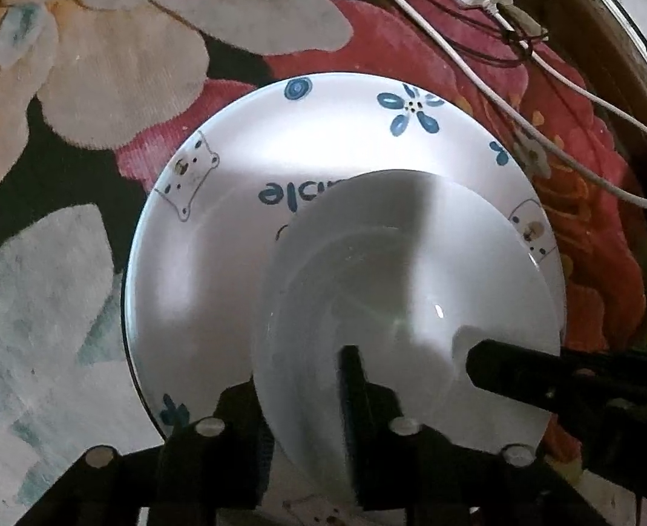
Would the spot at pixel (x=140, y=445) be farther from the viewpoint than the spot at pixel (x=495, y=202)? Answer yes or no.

no

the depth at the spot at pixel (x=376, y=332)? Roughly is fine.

About 149 millimetres from the camera.

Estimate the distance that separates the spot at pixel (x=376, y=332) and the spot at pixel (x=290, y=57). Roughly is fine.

Approximately 176 millimetres.

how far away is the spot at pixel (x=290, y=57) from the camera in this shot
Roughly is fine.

Depth: 212 millimetres.

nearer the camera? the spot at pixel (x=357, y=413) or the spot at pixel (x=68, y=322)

The spot at pixel (x=357, y=413) sits closer.

